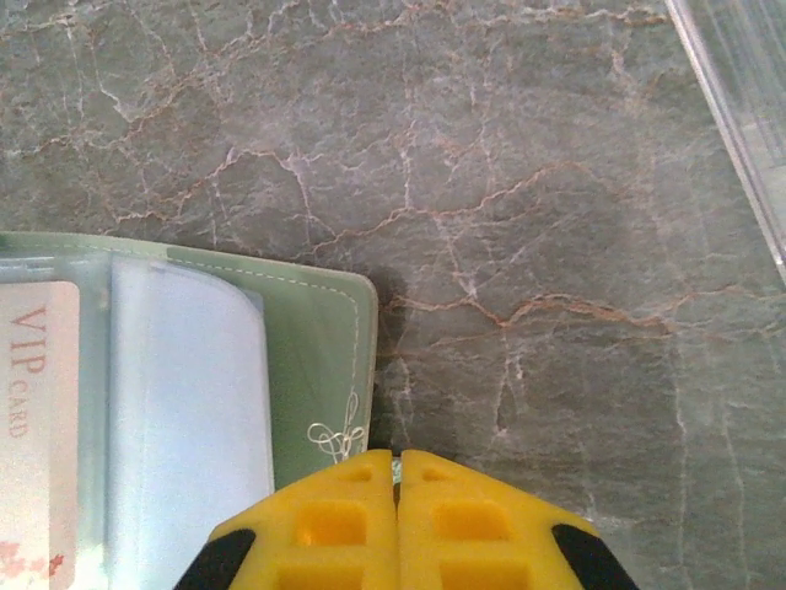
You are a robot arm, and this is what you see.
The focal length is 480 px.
**Question:** right or left: where does the card holder near (307, 357) have to go to get to the pale card marked VIP near (37, 418)?
[A] right [B] left
**Answer:** B

**Question:** Based on this camera view, which vertical direction (down or up) increases the gripper's clearance from the card holder near (307, 357)?
[A] down [B] up
**Answer:** A

